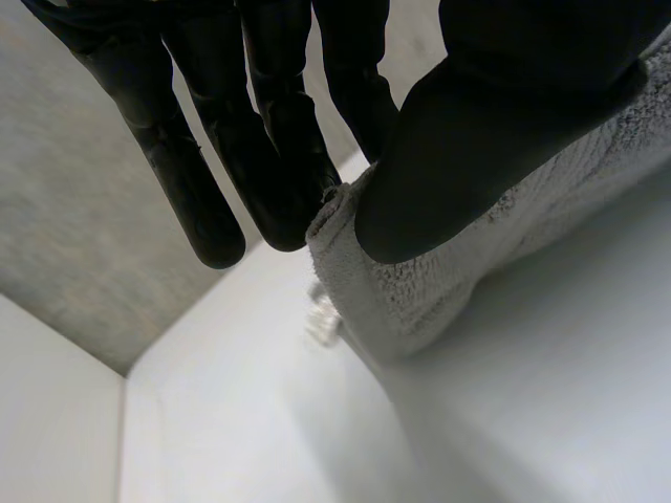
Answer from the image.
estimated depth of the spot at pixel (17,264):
55.8 centimetres.
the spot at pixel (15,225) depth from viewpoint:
54.8 centimetres.
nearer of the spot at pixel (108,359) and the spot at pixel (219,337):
The spot at pixel (219,337).
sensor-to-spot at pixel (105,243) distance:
59.9 centimetres.
